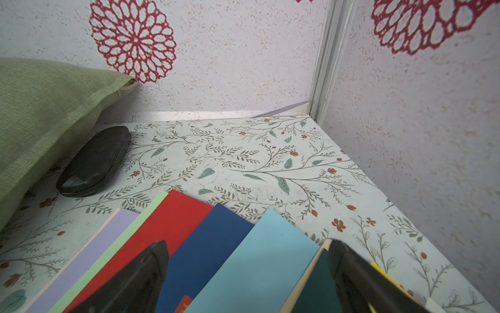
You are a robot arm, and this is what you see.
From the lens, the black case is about 25.8 cm away.
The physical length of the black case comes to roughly 15.0 cm.
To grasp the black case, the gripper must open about 6.9 cm.
